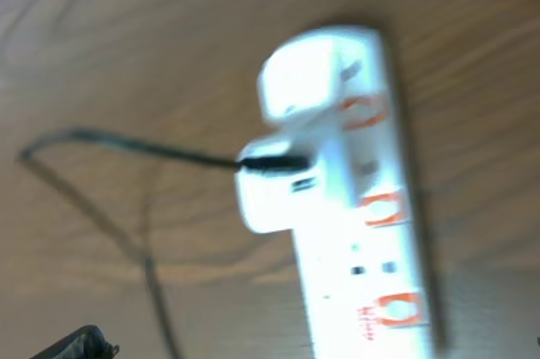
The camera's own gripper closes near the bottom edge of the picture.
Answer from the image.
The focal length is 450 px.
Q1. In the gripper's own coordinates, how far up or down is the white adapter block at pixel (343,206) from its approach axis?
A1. Down by 3.0 cm.

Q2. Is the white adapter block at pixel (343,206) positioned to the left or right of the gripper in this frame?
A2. Right.

